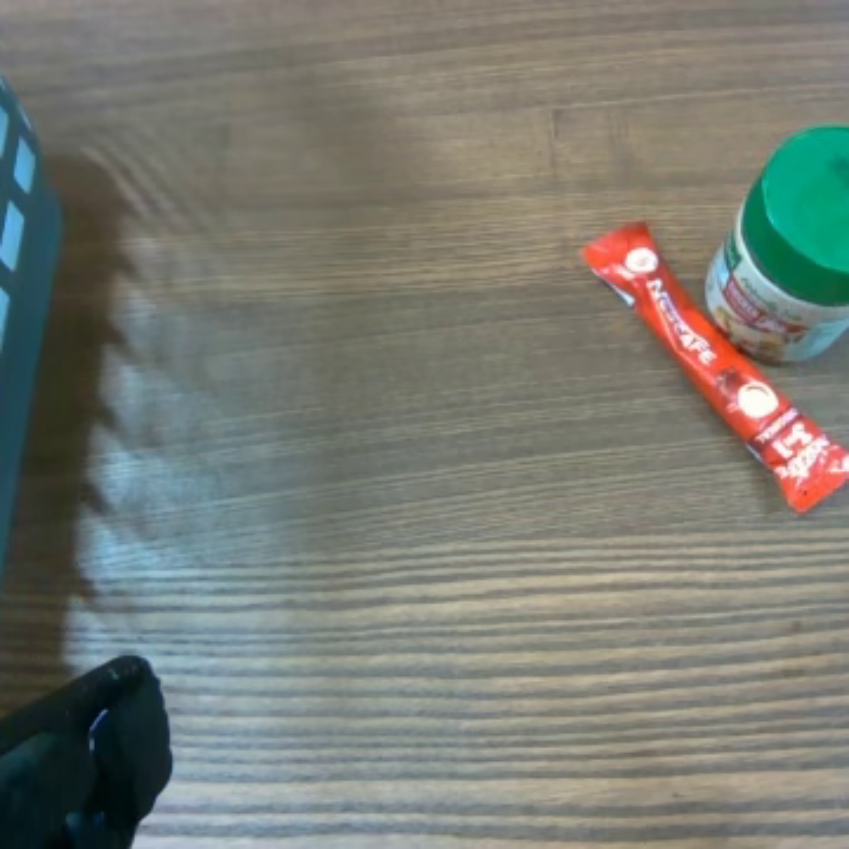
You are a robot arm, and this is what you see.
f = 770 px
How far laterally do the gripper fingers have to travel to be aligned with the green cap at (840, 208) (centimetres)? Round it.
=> Estimate: 11 cm right.
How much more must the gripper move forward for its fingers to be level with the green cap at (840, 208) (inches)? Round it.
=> Approximately 9 in.
